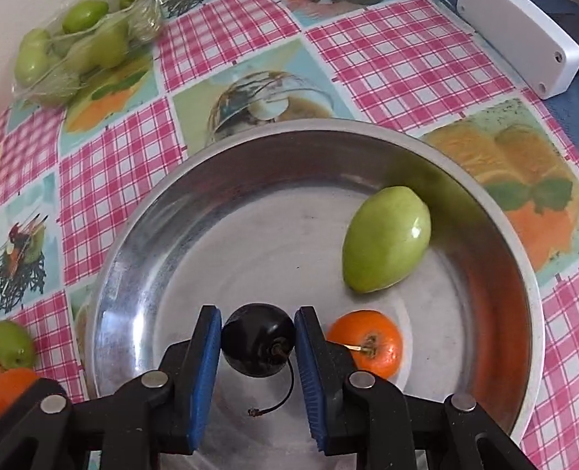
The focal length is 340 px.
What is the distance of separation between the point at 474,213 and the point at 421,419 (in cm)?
11.1

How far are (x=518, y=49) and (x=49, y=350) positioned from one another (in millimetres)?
425

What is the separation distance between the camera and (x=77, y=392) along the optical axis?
18.7 centimetres

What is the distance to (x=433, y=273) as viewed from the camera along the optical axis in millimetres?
169

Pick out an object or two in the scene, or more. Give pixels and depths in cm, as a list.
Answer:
- dark round plum [257, 345]: 11.2 cm
- green oval mango [386, 246]: 14.7 cm
- small orange tangerine [372, 342]: 13.6 cm

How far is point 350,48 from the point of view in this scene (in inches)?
9.05

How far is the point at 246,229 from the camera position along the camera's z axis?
0.650 ft

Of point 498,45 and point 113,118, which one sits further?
point 113,118

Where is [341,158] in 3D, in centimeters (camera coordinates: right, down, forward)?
(2.9, -4.2, 18.3)

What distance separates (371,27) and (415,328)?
0.744 feet

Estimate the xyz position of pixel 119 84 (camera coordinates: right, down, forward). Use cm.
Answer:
(-16.1, -14.6, 27.4)

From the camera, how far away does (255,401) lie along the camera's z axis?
16.7 centimetres

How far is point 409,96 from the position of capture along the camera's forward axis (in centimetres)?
20.8

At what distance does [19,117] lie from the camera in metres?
0.320

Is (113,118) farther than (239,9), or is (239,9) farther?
(239,9)

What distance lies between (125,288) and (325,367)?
0.459 ft

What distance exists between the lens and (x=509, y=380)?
0.412ft

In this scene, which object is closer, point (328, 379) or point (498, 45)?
point (328, 379)
